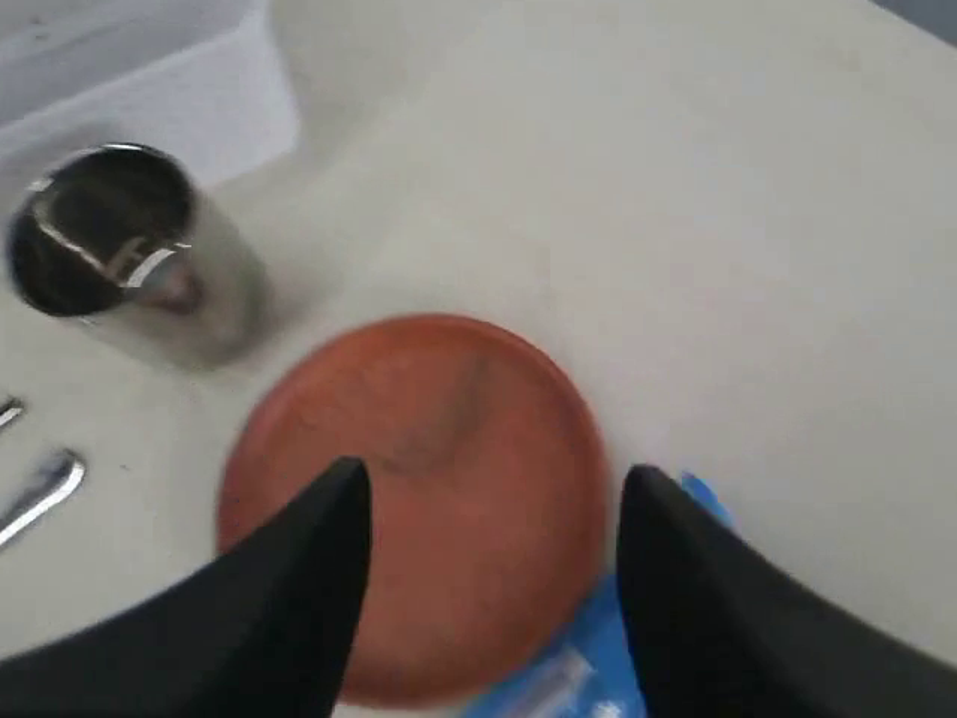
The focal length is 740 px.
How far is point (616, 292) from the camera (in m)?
0.312
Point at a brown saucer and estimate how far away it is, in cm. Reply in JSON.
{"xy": [476, 440], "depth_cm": 29.0}
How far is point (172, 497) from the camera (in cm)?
30.2
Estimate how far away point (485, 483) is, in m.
0.285
